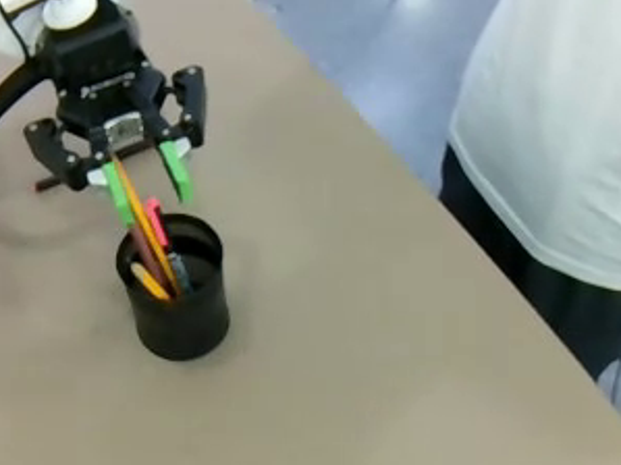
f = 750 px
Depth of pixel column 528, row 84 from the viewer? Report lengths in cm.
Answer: 73cm
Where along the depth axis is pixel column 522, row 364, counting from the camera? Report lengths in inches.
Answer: 25in
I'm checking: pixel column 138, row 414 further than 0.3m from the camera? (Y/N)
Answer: Y
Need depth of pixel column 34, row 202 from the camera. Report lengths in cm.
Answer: 72cm
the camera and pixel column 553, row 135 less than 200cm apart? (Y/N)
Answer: Y
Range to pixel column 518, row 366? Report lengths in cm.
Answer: 63cm
